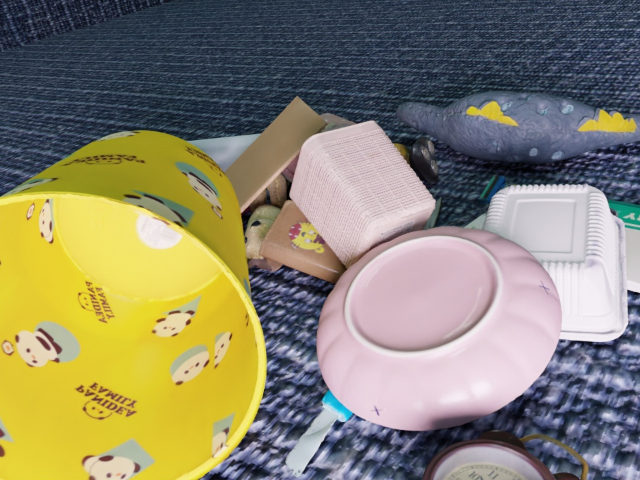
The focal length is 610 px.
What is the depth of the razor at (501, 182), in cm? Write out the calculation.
Edge pixels: (479, 197), (616, 210)
Physical span across the view: about 14.7 cm
Span in pixels = sqrt((616 - 479)^2 + (210 - 197)^2) = 138 px
Distance = focal length * physical span / span in pixels = 610 * 14.7 / 138 = 65.0 cm
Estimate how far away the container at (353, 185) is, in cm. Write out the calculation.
Edge pixels: (314, 134), (393, 237)
Physical span across the view: about 12.4 cm
Span in pixels = sqrt((393 - 314)^2 + (237 - 134)^2) = 130 px
Distance = focal length * physical span / span in pixels = 610 * 12.4 / 130 = 58.2 cm
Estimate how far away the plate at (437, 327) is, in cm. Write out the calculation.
Edge pixels: (317, 329), (560, 327)
Physical span across the view: about 18.6 cm
Span in pixels = sqrt((560 - 317)^2 + (329 - 327)^2) = 243 px
Distance = focal length * physical span / span in pixels = 610 * 18.6 / 243 = 46.7 cm
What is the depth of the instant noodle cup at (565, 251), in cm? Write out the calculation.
Edge pixels: (513, 185), (620, 336)
Physical span across the view: about 16.7 cm
Span in pixels = sqrt((620 - 513)^2 + (336 - 185)^2) = 185 px
Distance = focal length * physical span / span in pixels = 610 * 16.7 / 185 = 55.1 cm
